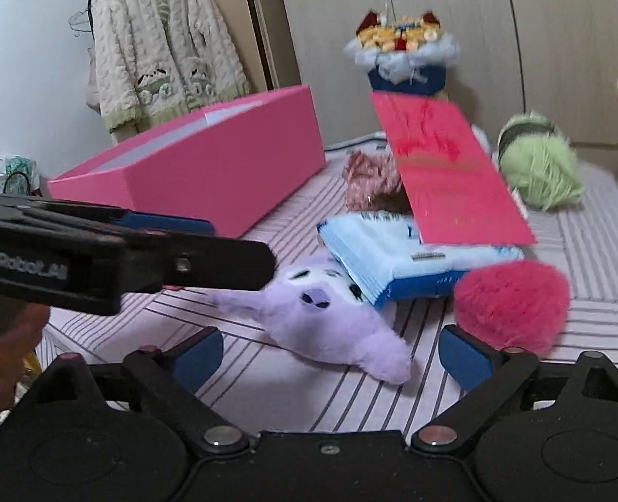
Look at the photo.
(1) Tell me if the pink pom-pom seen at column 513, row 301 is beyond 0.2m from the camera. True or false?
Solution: False.
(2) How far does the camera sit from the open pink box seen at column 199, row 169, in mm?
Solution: 293mm.
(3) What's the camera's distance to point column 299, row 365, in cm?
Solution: 18.8cm.
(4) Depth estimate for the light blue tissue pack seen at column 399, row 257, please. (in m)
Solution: 0.170m.
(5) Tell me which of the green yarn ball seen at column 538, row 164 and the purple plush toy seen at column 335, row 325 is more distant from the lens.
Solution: The green yarn ball.
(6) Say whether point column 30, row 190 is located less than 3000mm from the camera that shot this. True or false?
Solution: True.
